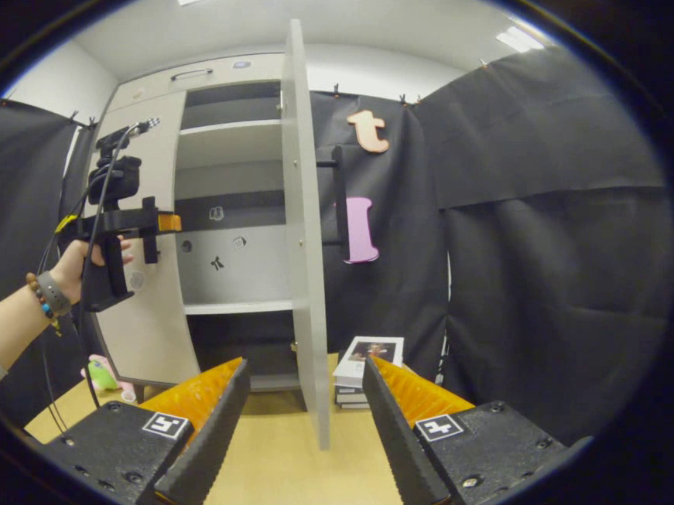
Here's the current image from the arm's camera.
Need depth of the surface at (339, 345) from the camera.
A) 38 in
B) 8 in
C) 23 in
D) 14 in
A)
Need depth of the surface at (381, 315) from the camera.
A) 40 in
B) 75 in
A)
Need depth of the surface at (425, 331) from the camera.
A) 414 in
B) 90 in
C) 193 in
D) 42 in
D)
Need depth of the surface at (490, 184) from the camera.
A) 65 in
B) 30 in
B)
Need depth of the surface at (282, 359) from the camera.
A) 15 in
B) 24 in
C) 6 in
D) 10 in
B)
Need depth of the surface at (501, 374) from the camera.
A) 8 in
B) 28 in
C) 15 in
B)
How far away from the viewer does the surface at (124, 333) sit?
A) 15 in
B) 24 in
A)
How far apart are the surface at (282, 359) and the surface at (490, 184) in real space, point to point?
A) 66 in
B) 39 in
B)
